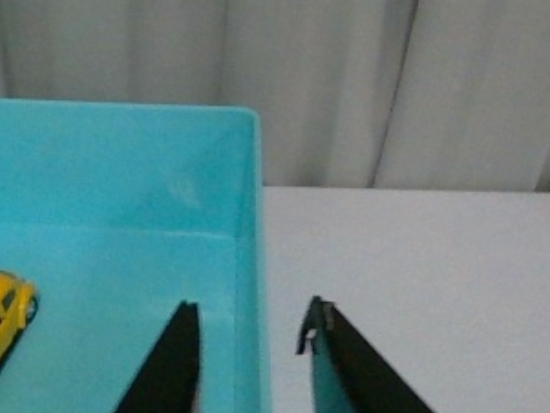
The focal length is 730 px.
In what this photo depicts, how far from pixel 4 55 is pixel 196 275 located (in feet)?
0.688

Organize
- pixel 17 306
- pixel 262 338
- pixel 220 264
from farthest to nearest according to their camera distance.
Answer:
pixel 220 264 → pixel 17 306 → pixel 262 338

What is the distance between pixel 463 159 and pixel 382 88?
0.315 feet

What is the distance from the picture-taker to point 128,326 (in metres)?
0.449

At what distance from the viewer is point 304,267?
0.518 meters

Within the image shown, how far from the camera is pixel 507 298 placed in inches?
20.33

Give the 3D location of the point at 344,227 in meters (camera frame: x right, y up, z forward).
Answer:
(0.050, -0.015, 0.562)

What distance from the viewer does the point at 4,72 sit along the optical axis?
1.662 ft

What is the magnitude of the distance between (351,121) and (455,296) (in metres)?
0.146

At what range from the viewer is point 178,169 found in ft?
1.630

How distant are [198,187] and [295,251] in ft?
0.278

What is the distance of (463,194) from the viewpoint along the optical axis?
617mm

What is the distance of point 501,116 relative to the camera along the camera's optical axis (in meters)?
0.562

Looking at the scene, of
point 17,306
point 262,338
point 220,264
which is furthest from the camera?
point 220,264

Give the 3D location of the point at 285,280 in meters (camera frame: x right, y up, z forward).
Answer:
(0.006, -0.049, 0.505)

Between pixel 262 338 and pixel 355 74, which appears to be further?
pixel 355 74

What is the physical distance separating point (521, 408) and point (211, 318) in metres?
0.185

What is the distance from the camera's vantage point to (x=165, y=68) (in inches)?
20.55

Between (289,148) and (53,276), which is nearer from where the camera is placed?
(53,276)

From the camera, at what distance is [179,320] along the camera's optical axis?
0.304ft

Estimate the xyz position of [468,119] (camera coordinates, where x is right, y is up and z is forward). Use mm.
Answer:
(142, 66, 563)

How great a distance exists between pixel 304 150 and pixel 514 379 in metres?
0.220
